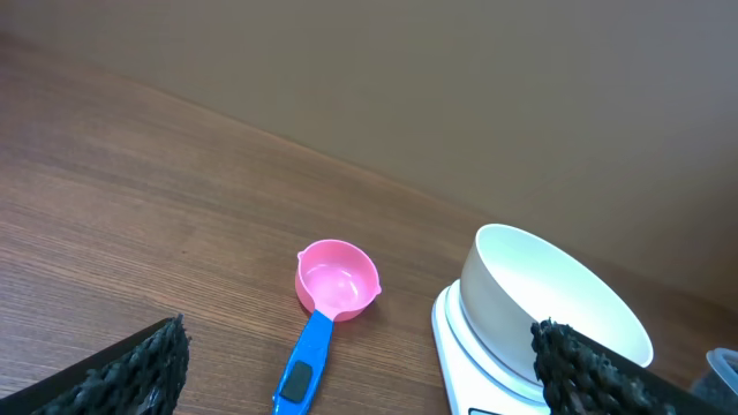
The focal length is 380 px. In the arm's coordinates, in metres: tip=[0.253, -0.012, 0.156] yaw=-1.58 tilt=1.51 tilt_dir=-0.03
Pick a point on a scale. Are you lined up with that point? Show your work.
Scale: pixel (488, 390)
Spot straight below the gripper: below the picture
Error right in the picture ≈ 0.169 m
Error up in the picture ≈ 0.126 m
Picture right, in the arm's axes = (cos(yaw), sin(yaw)) = (cos(-1.58), sin(-1.58)) = (-0.009, -1.000)
Picture up, in the arm's axes = (-sin(yaw), cos(yaw)) = (1.000, -0.009)
Move = error right · picture right + error up · picture up = 0.169 · (-0.009, -1.000) + 0.126 · (1.000, -0.009) = (0.124, -0.170) m
Target = tip + move = (0.253, -0.012) + (0.124, -0.170) = (0.377, -0.182) m
Distance to move = √(0.124² + (-0.170)²) = 0.210 m
Lined up (within 0.02 m)? 0.210 ≥ 0.02, so no
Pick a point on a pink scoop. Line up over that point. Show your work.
Pink scoop: pixel (337, 277)
Spot straight below the gripper: below the picture
Error right in the picture ≈ 0.034 m
Error up in the picture ≈ 0.219 m
Picture right, in the arm's axes = (cos(yaw), sin(yaw)) = (cos(-1.58), sin(-1.58)) = (-0.009, -1.000)
Picture up, in the arm's axes = (-sin(yaw), cos(yaw)) = (1.000, -0.009)
Move = error right · picture right + error up · picture up = 0.034 · (-0.009, -1.000) + 0.219 · (1.000, -0.009) = (0.219, -0.036) m
Target = tip + move = (0.253, -0.012) + (0.219, -0.036) = (0.472, -0.048) m
Distance to move = √(0.219² + (-0.036)²) = 0.222 m
Lined up to begin with (within 0.02 m)? 0.222 ≥ 0.02, so no
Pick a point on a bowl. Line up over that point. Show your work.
Bowl: pixel (528, 286)
Spot straight below the gripper: below the picture
Error right in the picture ≈ 0.236 m
Error up in the picture ≈ 0.246 m
Picture right, in the arm's axes = (cos(yaw), sin(yaw)) = (cos(-1.58), sin(-1.58)) = (-0.009, -1.000)
Picture up, in the arm's axes = (-sin(yaw), cos(yaw)) = (1.000, -0.009)
Move = error right · picture right + error up · picture up = 0.236 · (-0.009, -1.000) + 0.246 · (1.000, -0.009) = (0.244, -0.238) m
Target = tip + move = (0.253, -0.012) + (0.244, -0.238) = (0.497, -0.250) m
Distance to move = √(0.244² + (-0.238)²) = 0.341 m
Lined up to begin with (within 0.02 m)? 0.341 ≥ 0.02, so no
